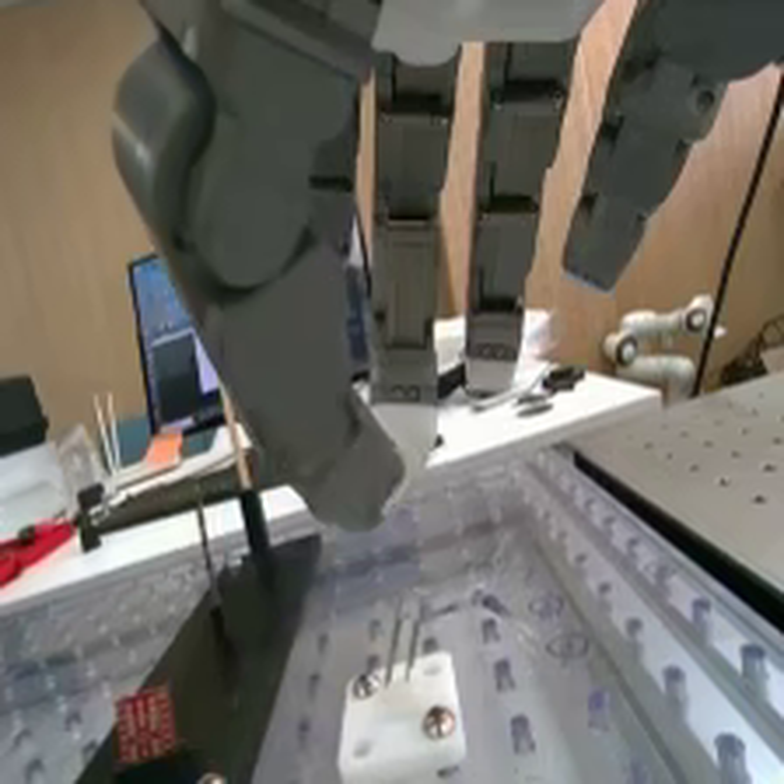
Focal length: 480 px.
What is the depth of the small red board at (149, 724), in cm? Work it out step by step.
Physical size ≈ 2.0 cm
Opposite edges: (116, 729), (172, 722)
Size in pixels = √((172 − 116)² + (729 − 722)²) = 56 px
Depth = focal length × physical size / size in pixels = 480 × 2.0 / 56 = 17.1 cm
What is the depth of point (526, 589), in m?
0.214
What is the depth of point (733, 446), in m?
0.285
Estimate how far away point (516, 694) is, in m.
0.162
